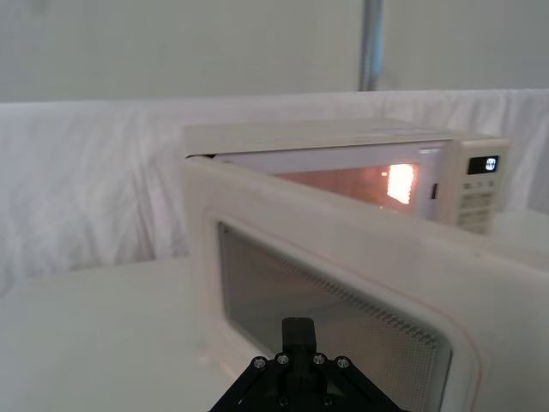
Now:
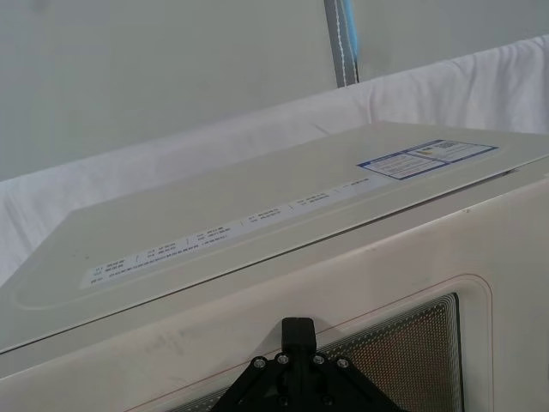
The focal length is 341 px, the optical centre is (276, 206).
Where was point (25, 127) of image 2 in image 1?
[126, 69]
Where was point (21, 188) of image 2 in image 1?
[144, 106]
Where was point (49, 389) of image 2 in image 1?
[244, 166]
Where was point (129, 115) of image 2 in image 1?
[202, 78]
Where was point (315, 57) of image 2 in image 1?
[346, 68]
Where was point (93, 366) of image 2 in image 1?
[261, 163]
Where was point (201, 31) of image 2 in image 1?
[269, 29]
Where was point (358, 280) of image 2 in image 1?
[369, 161]
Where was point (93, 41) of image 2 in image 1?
[191, 18]
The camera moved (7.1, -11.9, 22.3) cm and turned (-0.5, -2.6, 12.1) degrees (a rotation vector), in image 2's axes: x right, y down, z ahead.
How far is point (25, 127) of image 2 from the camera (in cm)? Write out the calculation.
In image 1: (126, 69)
Lens distortion: small
Without the rotation = (126, 69) rotated by (0.5, 2.6, -12.1) degrees = (119, 101)
Disparity in x = 119 - 25 = 94 px
Pixels from centre = 119 - 276 = -157 px
Depth = (focal length * move right - pixels from centre * move ahead) / disparity = (341 * 7.1 - (-157) * 22.3) / 94 = (2421.1 - (-3501.1)) / 94 = 5922.2 / 94 = 63.0 cm
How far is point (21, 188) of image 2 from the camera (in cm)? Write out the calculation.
In image 1: (144, 106)
Lens distortion: small
Without the rotation = (144, 106) rotated by (0.5, 2.6, -12.1) degrees = (143, 132)
Disparity in x = 143 - 21 = 122 px
Pixels from centre = 143 - 276 = -133 px
Depth = (focal length * move right - pixels from centre * move ahead) / disparity = (341 * 7.1 - (-133) * 22.3) / 122 = (2421.1 - (-2965.9)) / 122 = 5387 / 122 = 44.2 cm
